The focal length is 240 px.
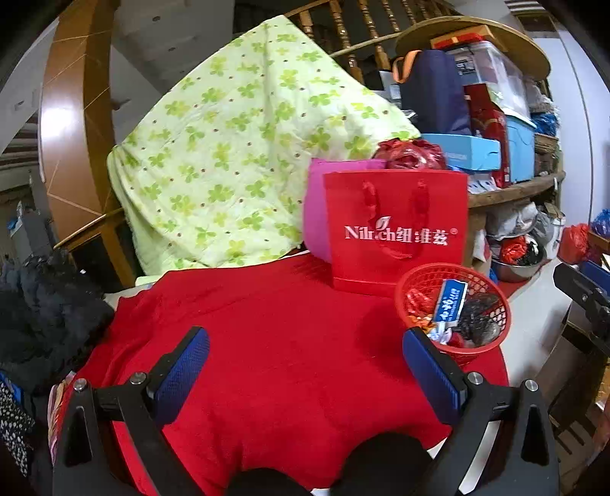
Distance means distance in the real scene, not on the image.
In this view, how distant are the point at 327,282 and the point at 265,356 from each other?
12.78 inches

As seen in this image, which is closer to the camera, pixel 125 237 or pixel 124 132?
pixel 125 237

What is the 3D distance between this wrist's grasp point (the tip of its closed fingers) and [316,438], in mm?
322

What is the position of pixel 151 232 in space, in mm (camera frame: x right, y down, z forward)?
(-811, -157, 1050)

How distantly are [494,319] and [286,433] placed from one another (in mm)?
453

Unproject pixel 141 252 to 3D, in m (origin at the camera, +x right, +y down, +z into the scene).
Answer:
(-0.904, -0.050, 1.073)

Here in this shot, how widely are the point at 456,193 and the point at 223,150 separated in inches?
41.91

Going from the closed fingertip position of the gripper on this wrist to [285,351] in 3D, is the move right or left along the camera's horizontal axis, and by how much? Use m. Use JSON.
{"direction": "left", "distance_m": 0.043}

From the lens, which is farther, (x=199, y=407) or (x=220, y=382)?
(x=220, y=382)

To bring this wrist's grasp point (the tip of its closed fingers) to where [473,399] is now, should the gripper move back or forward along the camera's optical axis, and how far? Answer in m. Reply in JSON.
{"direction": "back", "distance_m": 0.077}

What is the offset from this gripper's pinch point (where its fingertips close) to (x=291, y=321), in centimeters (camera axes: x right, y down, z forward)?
(-3.5, 12.5, 48.0)

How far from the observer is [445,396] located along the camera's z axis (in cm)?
6.4

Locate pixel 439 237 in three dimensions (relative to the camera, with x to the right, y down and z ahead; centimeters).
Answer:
(31.8, -5.6, 48.4)

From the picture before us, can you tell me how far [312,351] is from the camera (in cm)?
50.2

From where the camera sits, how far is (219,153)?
1.052 metres

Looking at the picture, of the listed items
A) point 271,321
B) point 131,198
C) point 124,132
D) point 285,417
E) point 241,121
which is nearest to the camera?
point 285,417

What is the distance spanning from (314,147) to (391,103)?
36.5 cm

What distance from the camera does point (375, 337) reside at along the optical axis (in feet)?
1.639

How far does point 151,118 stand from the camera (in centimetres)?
88.9

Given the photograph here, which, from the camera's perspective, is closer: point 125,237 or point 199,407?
point 199,407

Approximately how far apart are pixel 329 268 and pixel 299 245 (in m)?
0.348

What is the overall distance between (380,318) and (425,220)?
263 millimetres

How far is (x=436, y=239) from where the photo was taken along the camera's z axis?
1.609 feet

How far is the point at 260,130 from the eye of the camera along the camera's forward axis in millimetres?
1061

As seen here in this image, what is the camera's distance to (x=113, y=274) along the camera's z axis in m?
0.909

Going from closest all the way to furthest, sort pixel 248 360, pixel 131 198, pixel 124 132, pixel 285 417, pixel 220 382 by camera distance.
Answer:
pixel 285 417 → pixel 220 382 → pixel 248 360 → pixel 131 198 → pixel 124 132

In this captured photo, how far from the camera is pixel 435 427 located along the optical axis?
0.949ft
